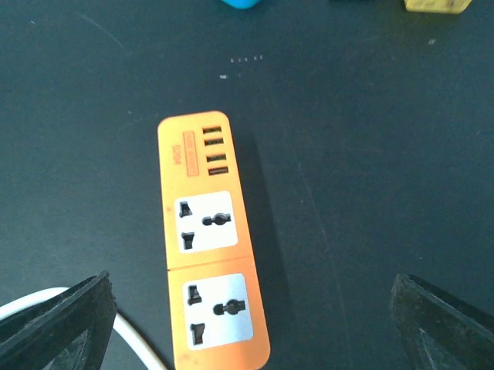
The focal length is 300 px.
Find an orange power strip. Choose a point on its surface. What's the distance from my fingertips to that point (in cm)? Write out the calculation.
Where the fingertips would meet: at (252, 291), depth ≈ 9.6 cm
Orange power strip: at (212, 240), depth ≈ 17.4 cm
Forward = object depth − fingertip depth = 17.4 − 9.6 = 7.8 cm
Right of the fingertips ≈ -2.1 cm
Down from the fingertips ≈ -0.2 cm
Total distance = √(forward² + right² + down²) = √(7.8² + (-2.1)² + (-0.2)²) = 8.1 cm
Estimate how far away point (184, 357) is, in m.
0.150
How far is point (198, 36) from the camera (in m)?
0.284
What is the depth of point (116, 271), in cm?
19.5
